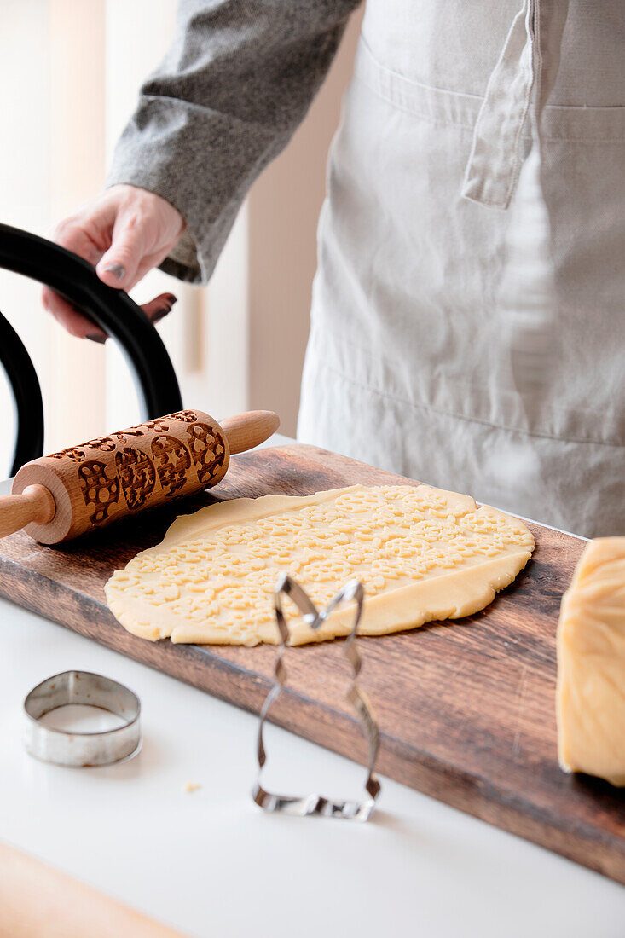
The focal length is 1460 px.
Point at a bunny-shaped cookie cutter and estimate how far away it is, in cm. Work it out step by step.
Position in the image: (352, 697)
Endpoints: (296, 581), (326, 815)
Size in pixels = sqrt((326 - 296)^2 + (815 - 581)^2) = 236 px
True size: about 9.6 cm
Distance from the camera = focal length * true size / size in pixels = 1460 * 9.6 / 236 = 59.4 cm
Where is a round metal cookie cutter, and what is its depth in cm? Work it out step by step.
Position in the image: (82, 741)
Endpoints: (26, 718), (140, 723)
Size in pixels = sqrt((140 - 26)^2 + (723 - 718)^2) = 114 px
True size: about 4.8 cm
Distance from the camera = focal length * true size / size in pixels = 1460 * 4.8 / 114 = 61.5 cm
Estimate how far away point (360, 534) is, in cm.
76.9
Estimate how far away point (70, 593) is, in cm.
70.0
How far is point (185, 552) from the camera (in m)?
0.738
